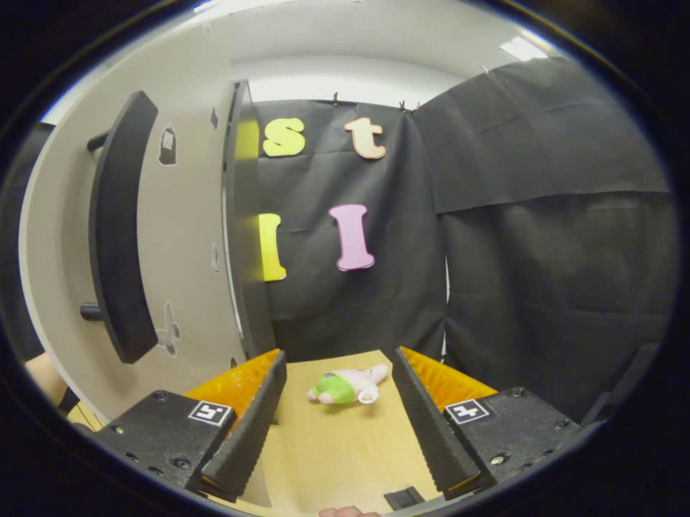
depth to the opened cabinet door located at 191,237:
226 millimeters.
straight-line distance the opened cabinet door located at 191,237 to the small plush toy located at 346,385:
520 millimeters.
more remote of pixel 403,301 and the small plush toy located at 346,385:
Pixel 403,301.
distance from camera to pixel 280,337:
911 millimeters.
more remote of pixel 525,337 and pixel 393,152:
Pixel 393,152.
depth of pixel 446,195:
946 millimeters.
